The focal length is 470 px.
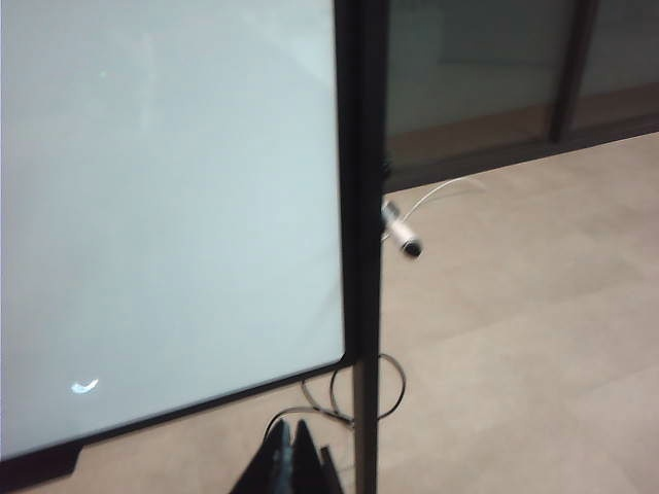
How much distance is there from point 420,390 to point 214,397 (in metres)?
0.946

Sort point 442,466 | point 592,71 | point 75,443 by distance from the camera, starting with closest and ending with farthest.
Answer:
1. point 75,443
2. point 442,466
3. point 592,71

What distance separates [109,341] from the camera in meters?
0.407

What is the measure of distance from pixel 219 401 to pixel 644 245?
6.325ft

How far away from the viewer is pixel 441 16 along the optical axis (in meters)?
1.847

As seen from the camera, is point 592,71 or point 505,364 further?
point 592,71

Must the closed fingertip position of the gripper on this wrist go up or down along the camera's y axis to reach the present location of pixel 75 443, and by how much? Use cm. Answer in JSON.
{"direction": "down", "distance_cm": 15.5}

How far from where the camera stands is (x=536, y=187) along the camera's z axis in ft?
7.472

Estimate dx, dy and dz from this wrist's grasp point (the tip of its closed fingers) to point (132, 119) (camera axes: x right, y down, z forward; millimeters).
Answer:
(-130, -123, 225)

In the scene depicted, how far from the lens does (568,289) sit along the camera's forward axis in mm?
1664

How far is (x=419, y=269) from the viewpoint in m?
1.792

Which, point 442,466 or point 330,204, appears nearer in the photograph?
point 330,204

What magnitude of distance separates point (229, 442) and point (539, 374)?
88.4cm

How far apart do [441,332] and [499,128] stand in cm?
120.8

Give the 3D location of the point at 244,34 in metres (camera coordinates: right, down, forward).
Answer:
(-0.061, -0.142, 0.316)

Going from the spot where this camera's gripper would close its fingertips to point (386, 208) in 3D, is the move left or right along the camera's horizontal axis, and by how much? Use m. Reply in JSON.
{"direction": "right", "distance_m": 0.056}

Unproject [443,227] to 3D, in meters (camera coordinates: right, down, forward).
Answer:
(0.464, -0.076, 2.016)

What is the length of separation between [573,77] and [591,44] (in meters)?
0.170

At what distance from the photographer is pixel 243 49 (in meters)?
0.321

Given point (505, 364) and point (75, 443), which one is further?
point (505, 364)

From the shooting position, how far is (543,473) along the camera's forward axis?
1108 millimetres

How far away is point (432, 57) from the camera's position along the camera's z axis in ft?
6.327

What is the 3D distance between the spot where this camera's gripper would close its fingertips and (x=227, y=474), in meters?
1.198

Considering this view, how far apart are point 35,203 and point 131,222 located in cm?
6.3

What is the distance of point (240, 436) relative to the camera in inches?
48.45

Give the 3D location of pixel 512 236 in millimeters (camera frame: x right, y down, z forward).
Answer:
(732, -39, 1945)

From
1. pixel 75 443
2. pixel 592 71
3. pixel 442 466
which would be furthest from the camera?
pixel 592 71
